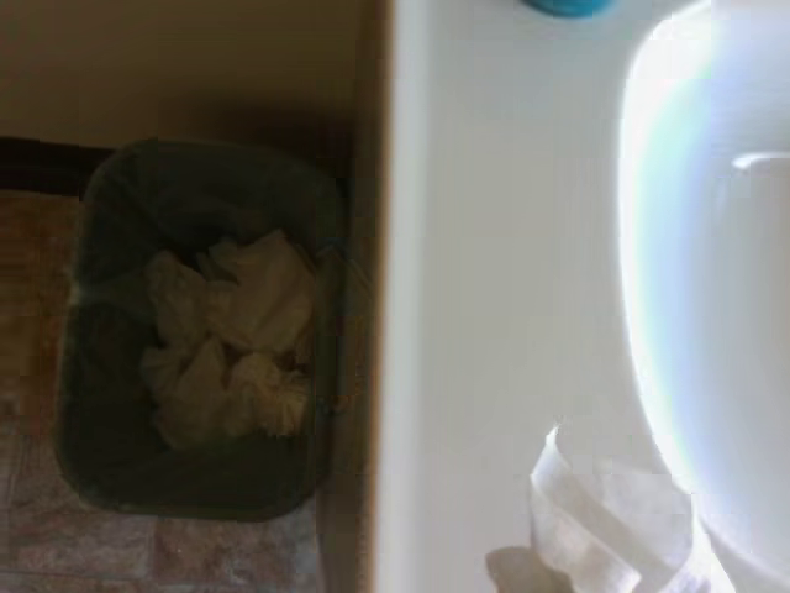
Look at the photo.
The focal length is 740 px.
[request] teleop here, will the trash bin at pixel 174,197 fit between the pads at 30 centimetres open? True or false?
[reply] true
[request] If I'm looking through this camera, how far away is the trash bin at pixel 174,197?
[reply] 81.0 centimetres
